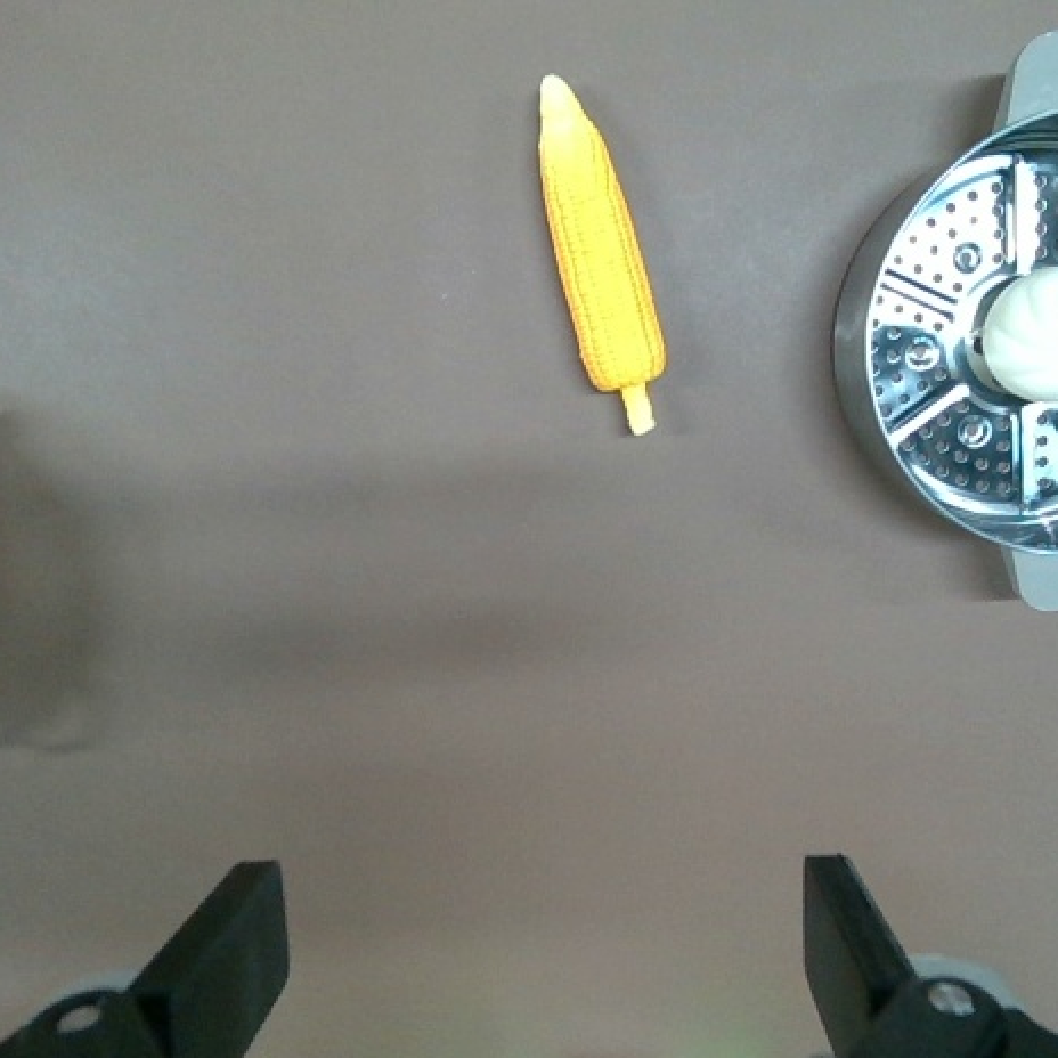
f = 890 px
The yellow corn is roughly 4.6 cm across.
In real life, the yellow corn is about 20.8 cm long.
